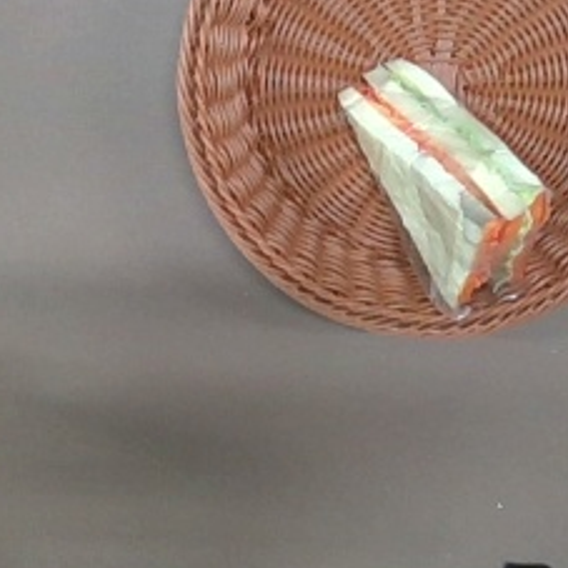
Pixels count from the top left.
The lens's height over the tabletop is 61.0 centimeters.
